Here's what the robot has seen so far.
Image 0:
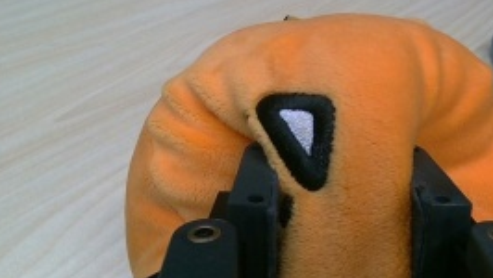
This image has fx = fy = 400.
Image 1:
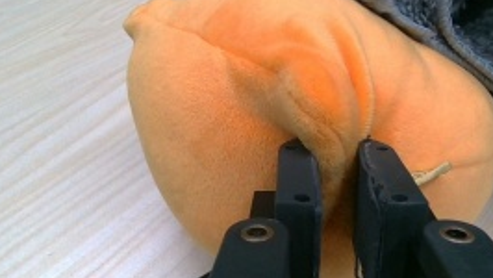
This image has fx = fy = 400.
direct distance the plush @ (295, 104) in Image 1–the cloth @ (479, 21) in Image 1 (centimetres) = 11.3
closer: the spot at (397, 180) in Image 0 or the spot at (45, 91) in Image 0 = spot at (397, 180) in Image 0
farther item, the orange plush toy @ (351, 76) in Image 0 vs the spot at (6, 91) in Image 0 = spot at (6, 91) in Image 0
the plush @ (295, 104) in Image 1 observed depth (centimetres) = 9.3
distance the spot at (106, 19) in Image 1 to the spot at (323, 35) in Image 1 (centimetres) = 24.1
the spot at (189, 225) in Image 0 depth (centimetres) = 7.5
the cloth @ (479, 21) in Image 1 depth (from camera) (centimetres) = 15.6
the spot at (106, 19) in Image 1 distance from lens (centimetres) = 29.9
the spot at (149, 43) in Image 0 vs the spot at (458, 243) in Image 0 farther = spot at (149, 43) in Image 0
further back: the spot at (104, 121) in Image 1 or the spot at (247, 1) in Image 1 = spot at (104, 121) in Image 1
